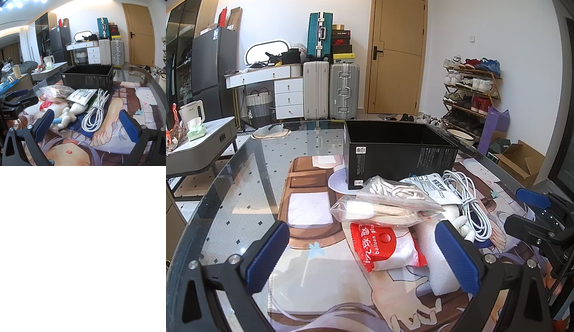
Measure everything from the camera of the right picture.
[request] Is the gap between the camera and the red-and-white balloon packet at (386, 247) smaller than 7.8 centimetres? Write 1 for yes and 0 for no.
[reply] 0
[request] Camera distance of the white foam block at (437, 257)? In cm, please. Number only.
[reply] 12.8
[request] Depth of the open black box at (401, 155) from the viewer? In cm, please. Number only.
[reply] 24.3
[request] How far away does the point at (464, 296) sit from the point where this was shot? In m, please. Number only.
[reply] 0.115
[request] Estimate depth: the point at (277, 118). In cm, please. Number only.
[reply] 182.3
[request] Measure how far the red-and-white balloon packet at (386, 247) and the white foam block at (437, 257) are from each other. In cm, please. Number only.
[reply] 4.8
